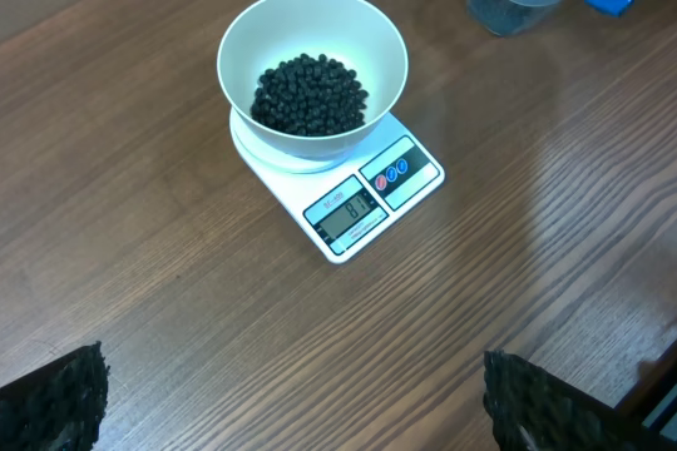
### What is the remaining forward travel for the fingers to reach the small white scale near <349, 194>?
Roughly 0.300 metres ahead of the tips.

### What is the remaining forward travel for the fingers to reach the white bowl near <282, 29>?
Roughly 0.374 metres ahead of the tips.

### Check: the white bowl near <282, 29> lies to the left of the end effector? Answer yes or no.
yes

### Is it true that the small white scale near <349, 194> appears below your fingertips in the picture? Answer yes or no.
No.

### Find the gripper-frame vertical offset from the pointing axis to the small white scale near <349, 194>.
The gripper should go 0.075 metres down.

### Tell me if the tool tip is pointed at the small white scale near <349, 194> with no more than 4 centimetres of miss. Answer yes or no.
no

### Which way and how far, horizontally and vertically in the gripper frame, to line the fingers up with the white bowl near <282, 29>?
You'd move 0.021 metres left and 0.071 metres up.

